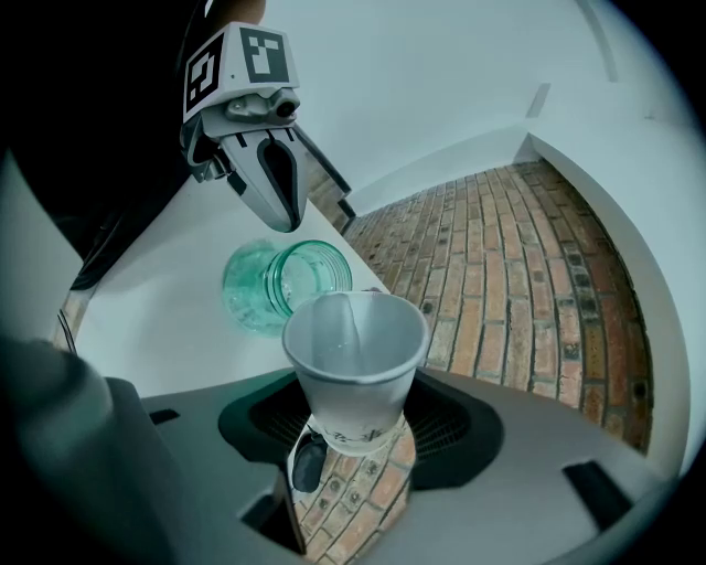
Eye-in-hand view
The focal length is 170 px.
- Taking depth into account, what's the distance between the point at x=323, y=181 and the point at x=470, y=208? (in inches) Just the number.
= 47
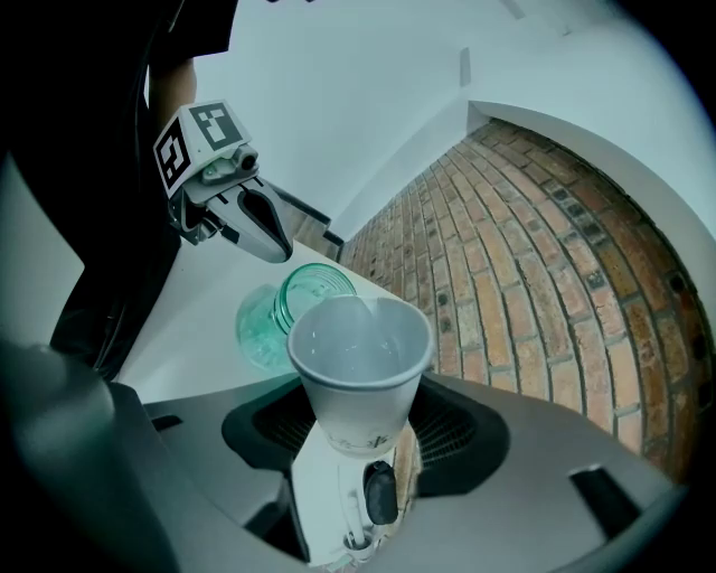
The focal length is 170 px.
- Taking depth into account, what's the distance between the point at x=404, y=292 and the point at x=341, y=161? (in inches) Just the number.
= 42
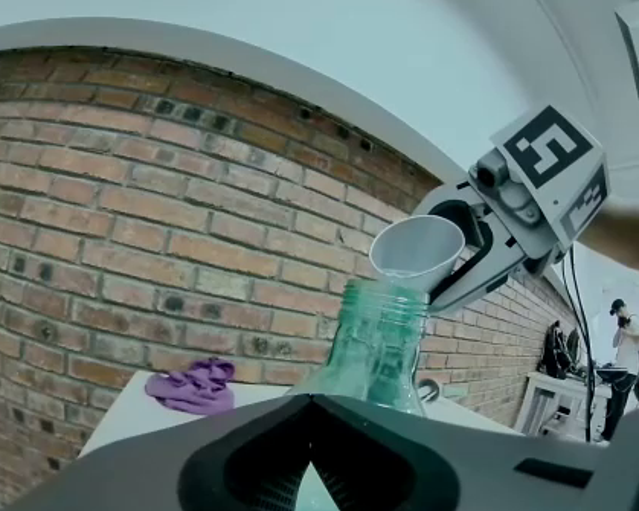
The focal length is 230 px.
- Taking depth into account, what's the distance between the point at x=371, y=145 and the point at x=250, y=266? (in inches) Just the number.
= 19
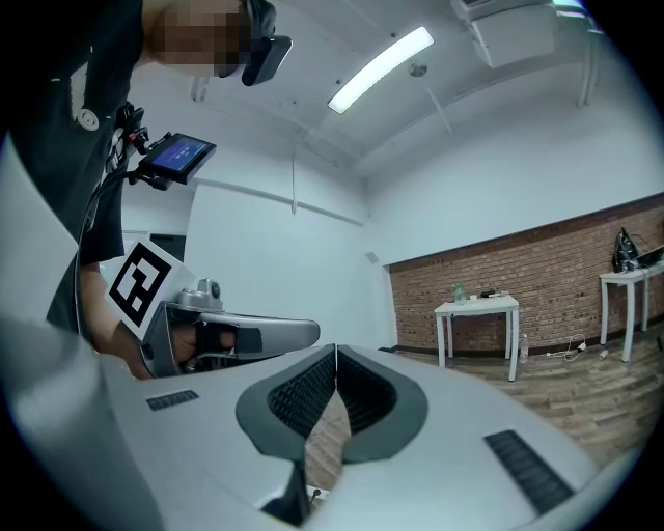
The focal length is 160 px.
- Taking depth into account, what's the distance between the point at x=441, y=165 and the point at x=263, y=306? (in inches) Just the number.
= 111
